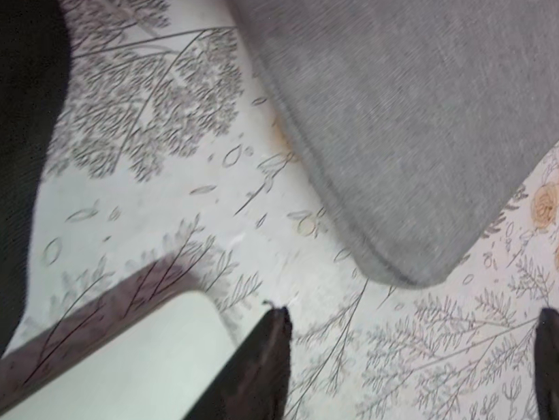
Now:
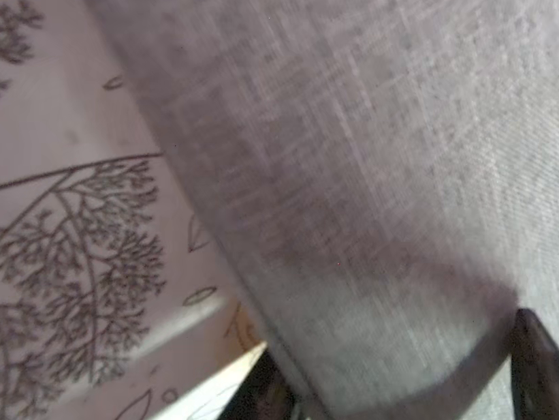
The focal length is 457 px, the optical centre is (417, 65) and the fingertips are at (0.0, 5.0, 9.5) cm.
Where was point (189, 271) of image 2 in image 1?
[253, 86]
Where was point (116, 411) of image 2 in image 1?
[226, 151]
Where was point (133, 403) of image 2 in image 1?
[233, 150]
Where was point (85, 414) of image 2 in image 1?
[213, 149]
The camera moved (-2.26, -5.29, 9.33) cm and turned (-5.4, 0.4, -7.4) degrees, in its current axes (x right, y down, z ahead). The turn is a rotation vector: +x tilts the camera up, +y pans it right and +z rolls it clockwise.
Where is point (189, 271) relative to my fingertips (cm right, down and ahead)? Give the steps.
In image 1: (253, 86)
Lens distortion: small
Corrected for the turn = (253, 86) rotated by (5.4, -0.4, 7.4) degrees = (250, 21)
Parallax in y = 21 - 271 = -250 px
Pixels from centre = 21 - 65 = -44 px
Depth = (focal length * move down - pixels from centre * move ahead) / parallax = (457 * (-5.29) - (-44) * 9.33) / (-250) = (-2417.53 - (-410.52)) / (-250) = -2007.01 / (-250) = 8.0 cm
Right of the camera ~ -4.0 cm
Down from the camera ~ 3.4 cm
From the fingertips = (right, down, depth) - fingertips = (-4.0, 3.4, 8.0) - (0.0, 5.0, 9.5) = (-4.0, -1.6, -1.5) cm
Between the fingers? no
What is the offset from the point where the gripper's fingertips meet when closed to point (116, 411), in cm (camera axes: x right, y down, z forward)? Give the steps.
In image 1: (226, 151)
Lens distortion: small
Corrected for the turn = (226, 151) rotated by (5.4, -0.4, 7.4) degrees = (218, 82)
Parallax in y = 82 - 411 = -329 px
Pixels from centre = 82 - 65 = 17 px
Depth = (focal length * move down - pixels from centre * move ahead) / parallax = (457 * (-5.29) - 17 * 9.33) / (-329) = (-2417.53 - 158.61) / (-329) = -2576.14 / (-329) = 7.8 cm
Right of the camera ~ -5.2 cm
Down from the camera ~ 5.6 cm
From the fingertips = (right, down, depth) - fingertips = (-5.2, 5.6, 7.8) - (0.0, 5.0, 9.5) = (-5.2, 0.6, -1.7) cm
Between the fingers? no
